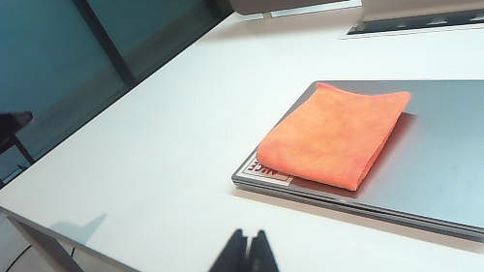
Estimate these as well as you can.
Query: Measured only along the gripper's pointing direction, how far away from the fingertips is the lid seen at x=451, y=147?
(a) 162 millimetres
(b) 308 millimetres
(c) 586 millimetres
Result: (b)
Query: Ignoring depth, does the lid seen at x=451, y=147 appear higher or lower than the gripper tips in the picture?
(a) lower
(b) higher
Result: (b)
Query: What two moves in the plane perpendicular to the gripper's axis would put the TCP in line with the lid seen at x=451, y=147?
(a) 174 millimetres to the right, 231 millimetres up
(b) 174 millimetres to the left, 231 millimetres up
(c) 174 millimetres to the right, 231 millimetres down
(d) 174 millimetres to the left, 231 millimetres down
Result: (c)
